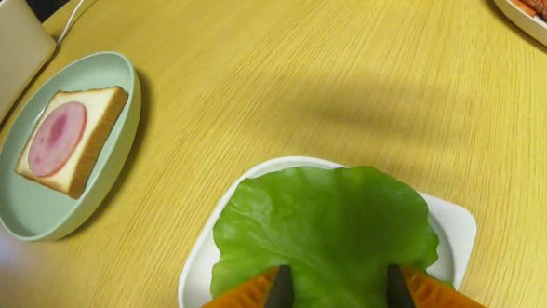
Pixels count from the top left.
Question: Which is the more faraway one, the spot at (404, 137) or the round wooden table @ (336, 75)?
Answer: the round wooden table @ (336, 75)

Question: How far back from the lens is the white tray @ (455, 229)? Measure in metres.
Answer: roughly 0.141 metres

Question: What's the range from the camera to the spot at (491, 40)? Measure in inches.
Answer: roughly 8.5 inches

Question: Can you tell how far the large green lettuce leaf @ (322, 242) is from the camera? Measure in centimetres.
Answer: roughly 15.1 centimetres

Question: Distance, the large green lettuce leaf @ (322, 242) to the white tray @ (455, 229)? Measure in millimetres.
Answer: roughly 74 millimetres

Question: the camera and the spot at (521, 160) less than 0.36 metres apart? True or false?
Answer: true

